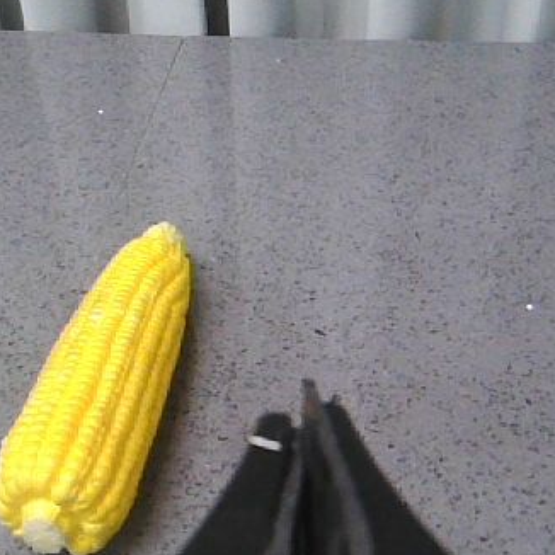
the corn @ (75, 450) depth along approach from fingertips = 0.146 metres
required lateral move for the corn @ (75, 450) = Left
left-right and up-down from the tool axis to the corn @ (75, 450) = Left 0.077 metres, then down 0.096 metres
